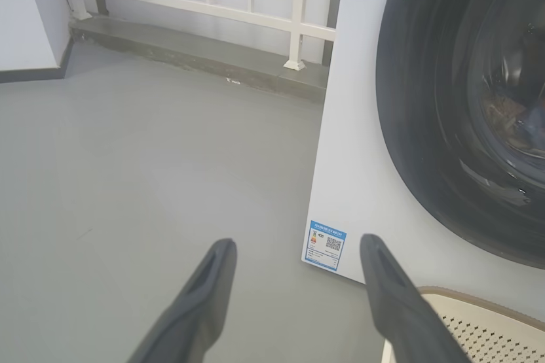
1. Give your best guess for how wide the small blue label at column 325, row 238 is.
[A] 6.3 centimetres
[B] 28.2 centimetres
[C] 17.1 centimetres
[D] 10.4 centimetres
A
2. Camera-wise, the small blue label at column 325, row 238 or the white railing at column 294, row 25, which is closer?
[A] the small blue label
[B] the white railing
A
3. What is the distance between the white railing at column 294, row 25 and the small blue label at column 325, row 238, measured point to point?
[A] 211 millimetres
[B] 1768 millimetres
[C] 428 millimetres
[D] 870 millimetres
D
